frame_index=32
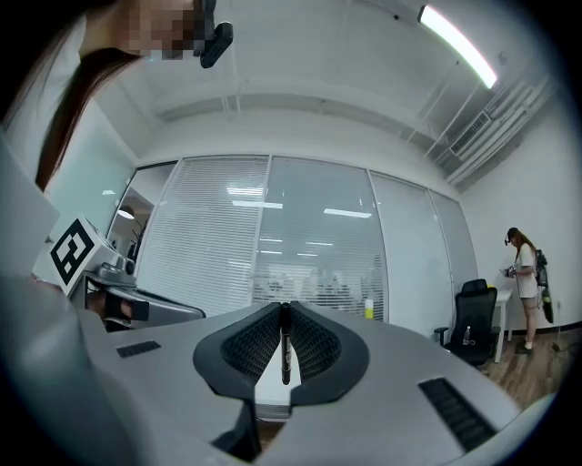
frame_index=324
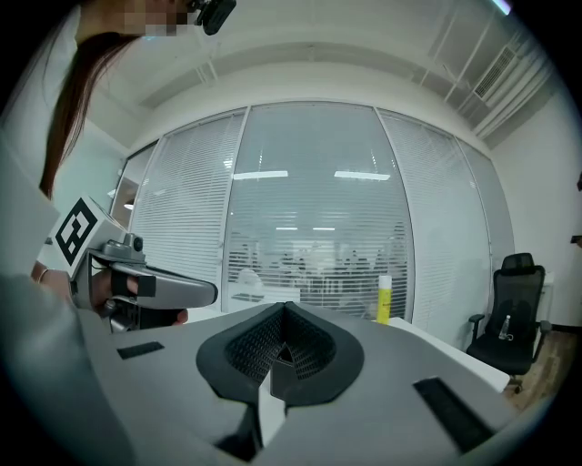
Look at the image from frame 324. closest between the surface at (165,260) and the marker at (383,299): the marker at (383,299)
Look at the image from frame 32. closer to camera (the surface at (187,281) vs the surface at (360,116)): the surface at (187,281)
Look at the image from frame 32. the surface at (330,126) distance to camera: 1588 millimeters
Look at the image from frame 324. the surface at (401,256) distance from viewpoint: 613 millimeters
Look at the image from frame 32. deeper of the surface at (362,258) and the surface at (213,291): the surface at (362,258)
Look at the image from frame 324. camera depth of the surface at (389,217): 658 millimeters
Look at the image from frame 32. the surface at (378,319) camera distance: 852 millimeters
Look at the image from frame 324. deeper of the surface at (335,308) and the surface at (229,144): the surface at (229,144)
